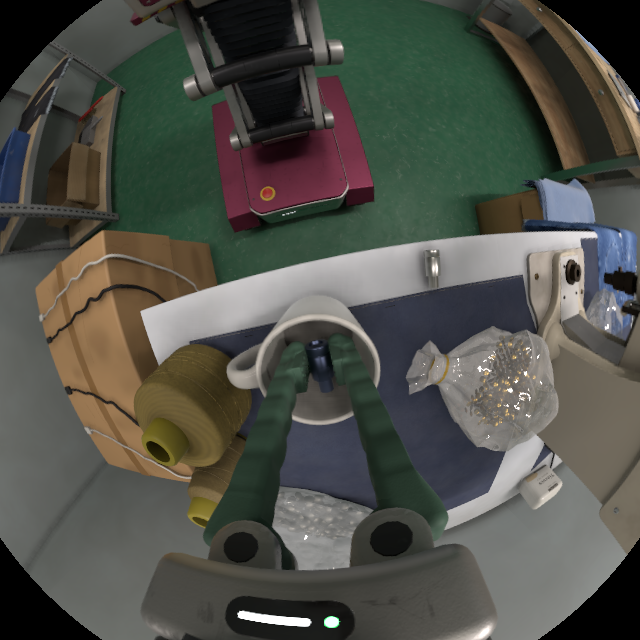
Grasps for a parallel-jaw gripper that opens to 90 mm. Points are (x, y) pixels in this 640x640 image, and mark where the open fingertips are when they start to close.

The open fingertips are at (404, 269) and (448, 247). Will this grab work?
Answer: Yes

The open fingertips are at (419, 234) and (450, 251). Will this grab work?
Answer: No

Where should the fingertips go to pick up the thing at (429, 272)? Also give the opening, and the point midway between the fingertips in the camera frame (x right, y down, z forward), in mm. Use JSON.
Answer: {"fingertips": [[413, 270], [444, 266]], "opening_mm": 37, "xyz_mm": [112, -53, 216]}

